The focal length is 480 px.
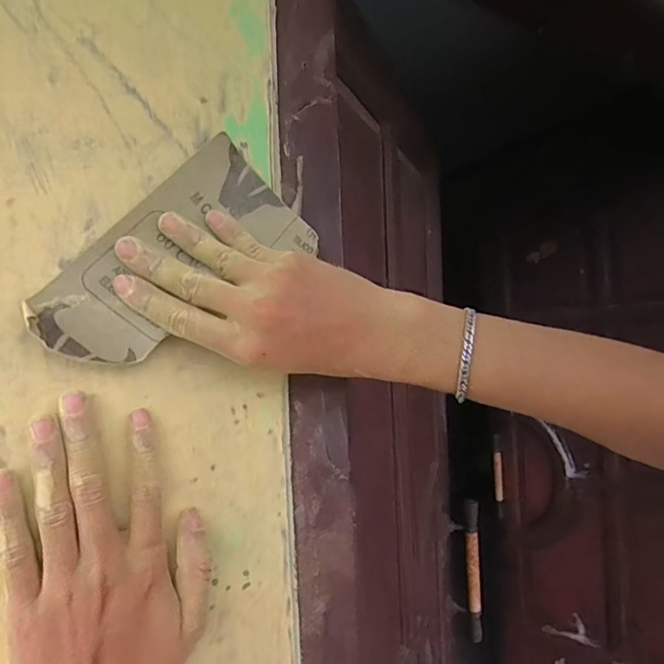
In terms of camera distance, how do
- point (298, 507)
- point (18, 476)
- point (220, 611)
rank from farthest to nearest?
point (298, 507) > point (220, 611) > point (18, 476)

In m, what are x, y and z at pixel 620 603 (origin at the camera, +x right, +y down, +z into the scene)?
(0.859, 0.810, 1.434)

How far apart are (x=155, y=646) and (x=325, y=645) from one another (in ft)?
0.447

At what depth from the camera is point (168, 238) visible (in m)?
0.292

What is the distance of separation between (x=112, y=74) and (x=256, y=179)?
10.1 centimetres

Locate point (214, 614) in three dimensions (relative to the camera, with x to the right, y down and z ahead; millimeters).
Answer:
(-75, 179, 305)

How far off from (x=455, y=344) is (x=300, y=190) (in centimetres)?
16.0

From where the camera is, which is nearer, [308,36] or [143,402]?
[143,402]

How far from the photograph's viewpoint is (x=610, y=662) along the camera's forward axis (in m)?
1.451

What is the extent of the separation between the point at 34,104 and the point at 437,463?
92.7 centimetres

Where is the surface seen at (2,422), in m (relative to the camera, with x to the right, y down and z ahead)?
(-0.170, 0.047, 0.249)

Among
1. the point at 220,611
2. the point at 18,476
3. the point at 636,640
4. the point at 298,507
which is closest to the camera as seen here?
the point at 18,476

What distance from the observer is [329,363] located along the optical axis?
284 mm

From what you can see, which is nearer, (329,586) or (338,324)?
(338,324)

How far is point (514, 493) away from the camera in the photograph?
1.612 meters

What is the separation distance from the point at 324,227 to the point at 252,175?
6.4 cm

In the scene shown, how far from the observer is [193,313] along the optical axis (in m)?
0.268

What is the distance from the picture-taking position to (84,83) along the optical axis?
0.891 feet

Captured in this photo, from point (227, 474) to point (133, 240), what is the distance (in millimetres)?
156

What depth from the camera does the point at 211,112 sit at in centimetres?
31.0

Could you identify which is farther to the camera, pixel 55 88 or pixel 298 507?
pixel 298 507

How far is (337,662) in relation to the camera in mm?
349

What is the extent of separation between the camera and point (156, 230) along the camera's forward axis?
0.289 meters
